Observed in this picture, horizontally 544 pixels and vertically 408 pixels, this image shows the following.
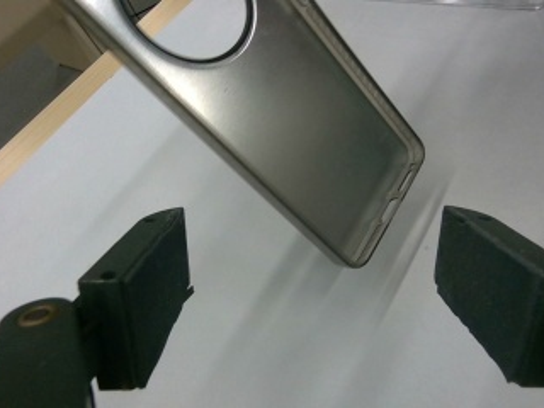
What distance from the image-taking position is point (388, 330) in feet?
0.591

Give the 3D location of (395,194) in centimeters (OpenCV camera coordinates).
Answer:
(6.2, -0.5, 18.2)

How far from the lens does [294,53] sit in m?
0.153

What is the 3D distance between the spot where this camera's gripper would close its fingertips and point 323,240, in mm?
52

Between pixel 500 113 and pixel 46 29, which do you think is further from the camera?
pixel 46 29

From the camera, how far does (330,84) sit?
0.162m

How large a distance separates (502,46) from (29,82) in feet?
7.811

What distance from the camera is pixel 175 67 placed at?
0.130 metres

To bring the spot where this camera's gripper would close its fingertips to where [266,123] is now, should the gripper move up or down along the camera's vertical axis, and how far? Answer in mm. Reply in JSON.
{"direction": "up", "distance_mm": 39}

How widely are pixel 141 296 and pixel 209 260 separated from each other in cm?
16.2

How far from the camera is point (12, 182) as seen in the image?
1.124ft

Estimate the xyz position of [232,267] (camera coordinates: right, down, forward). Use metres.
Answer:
(-0.024, 0.039, 0.226)

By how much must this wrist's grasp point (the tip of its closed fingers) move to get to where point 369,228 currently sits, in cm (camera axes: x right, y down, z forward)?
(3.3, 0.5, 6.3)

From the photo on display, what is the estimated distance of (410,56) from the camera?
28.3cm

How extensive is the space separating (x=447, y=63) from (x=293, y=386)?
245 millimetres

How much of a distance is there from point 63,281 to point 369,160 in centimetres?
22.2

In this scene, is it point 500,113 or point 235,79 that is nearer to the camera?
point 235,79

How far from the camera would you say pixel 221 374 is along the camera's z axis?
0.193 meters

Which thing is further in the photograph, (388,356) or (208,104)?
(388,356)

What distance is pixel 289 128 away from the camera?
6.05 inches

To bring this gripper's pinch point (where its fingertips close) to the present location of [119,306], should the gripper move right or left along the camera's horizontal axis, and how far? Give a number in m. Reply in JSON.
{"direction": "left", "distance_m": 0.041}

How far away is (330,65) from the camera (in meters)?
0.161

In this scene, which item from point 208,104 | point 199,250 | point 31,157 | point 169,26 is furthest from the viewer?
point 169,26

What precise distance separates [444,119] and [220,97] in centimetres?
17.0

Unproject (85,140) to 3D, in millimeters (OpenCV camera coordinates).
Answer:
(-172, -59, 344)

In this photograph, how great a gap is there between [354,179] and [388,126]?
0.033 metres

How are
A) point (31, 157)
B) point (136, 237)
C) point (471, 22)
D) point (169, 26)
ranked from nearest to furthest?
1. point (136, 237)
2. point (471, 22)
3. point (31, 157)
4. point (169, 26)
